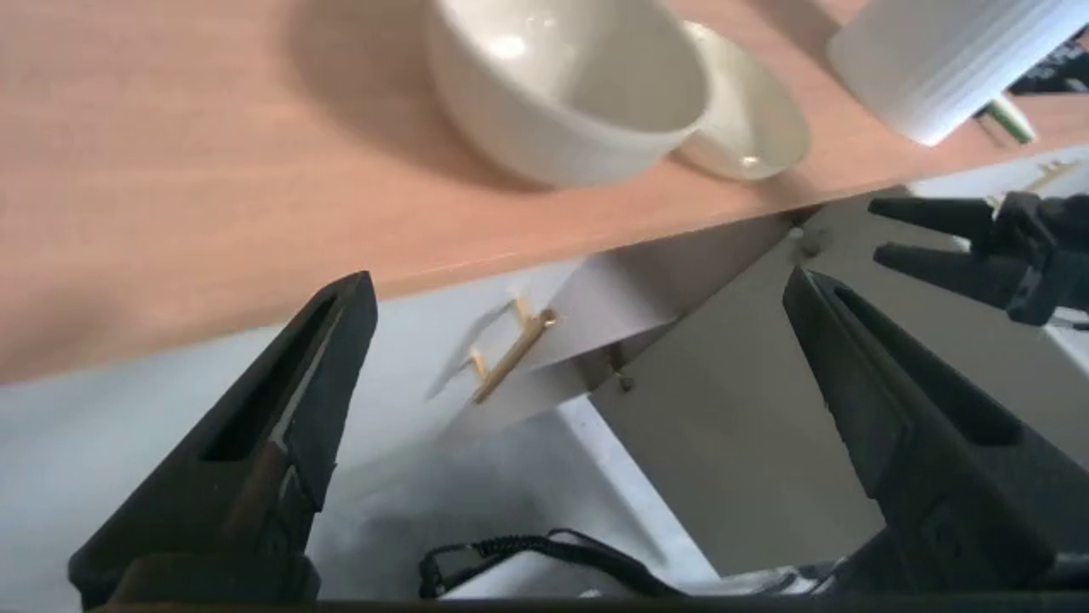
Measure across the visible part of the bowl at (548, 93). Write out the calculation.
True span ≈ 13.5 cm
Opposite edges: (438, 93), (710, 93)
Span in the image = 710 − 438 = 272 px
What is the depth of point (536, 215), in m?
0.282
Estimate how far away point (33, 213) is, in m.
0.180
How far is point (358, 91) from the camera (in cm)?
27.6
